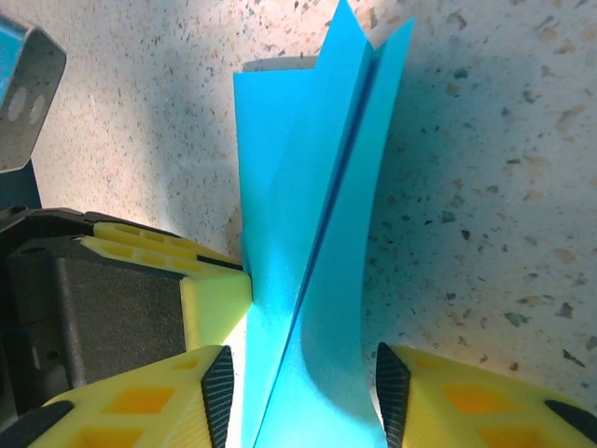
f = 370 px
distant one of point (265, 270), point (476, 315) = Point (265, 270)
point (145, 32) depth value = 18.0 centimeters
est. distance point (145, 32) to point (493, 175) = 17.9 centimeters
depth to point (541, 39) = 6.7 centimeters
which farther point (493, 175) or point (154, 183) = Point (154, 183)
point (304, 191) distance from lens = 11.4 centimeters
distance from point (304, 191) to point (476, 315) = 5.9 centimeters
